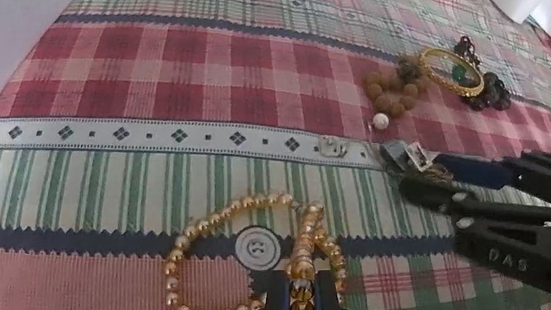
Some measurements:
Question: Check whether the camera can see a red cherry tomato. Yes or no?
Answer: no

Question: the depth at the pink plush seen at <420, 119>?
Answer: not in frame

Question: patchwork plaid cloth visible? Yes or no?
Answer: yes

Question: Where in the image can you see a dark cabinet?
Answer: dark cabinet not found

